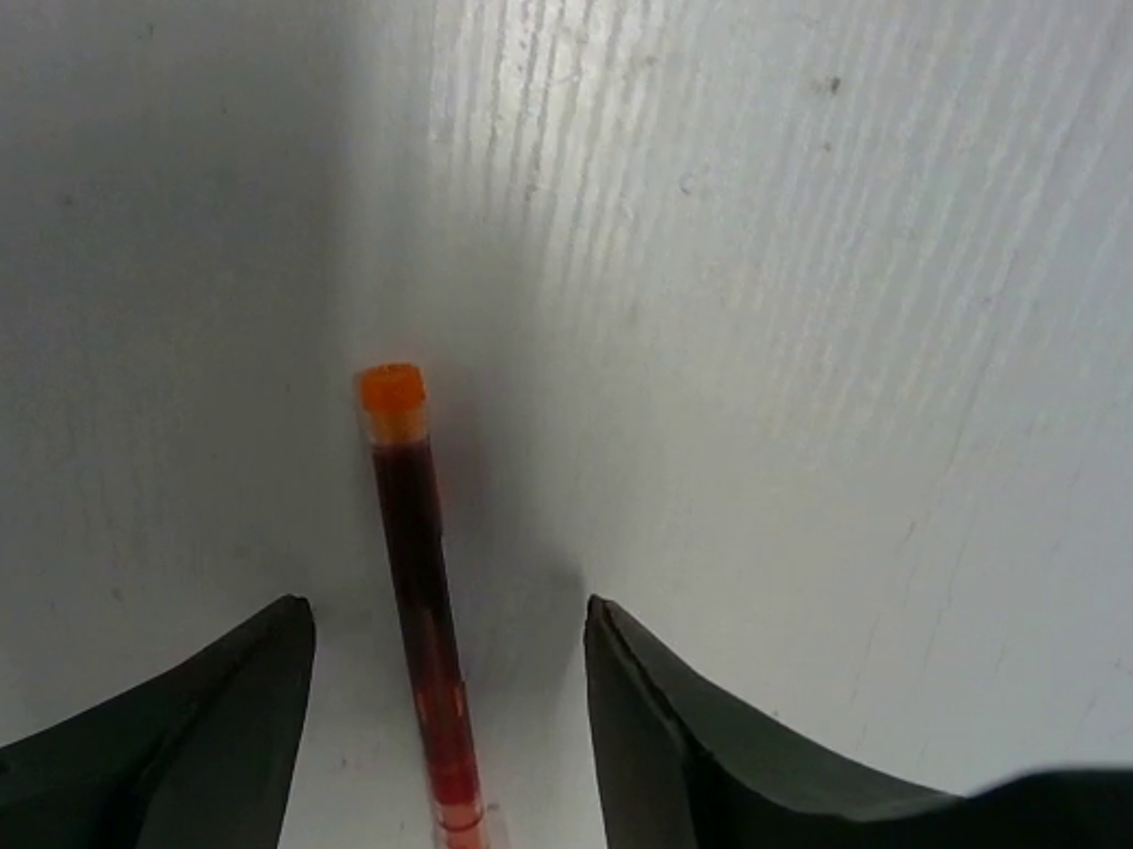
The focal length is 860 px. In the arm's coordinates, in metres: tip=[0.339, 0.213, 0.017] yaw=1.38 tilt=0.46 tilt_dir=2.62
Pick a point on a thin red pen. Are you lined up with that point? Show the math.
Thin red pen: at (422, 596)
Where the gripper would land: (446, 614)
Gap right in the image ≈ -0.004 m
Gap up in the image ≈ 0.004 m
Image right, in the arm's axes = (cos(yaw), sin(yaw)) = (cos(1.38), sin(1.38)) = (0.190, 0.982)
Image up, in the arm's axes = (-sin(yaw), cos(yaw)) = (-0.982, 0.190)
Move = gap right × image right + gap up × image up = -0.004 × (0.190, 0.982) + 0.004 × (-0.982, 0.190) = (-0.005, -0.003) m
Target = tip + move = (0.339, 0.213) + (-0.005, -0.003) = (0.334, 0.210) m
Distance to move = √((-0.005)² + (-0.003)²) = 0.006 m
Lined up (within 0.02 m)? 0.006 < 0.02, so yes
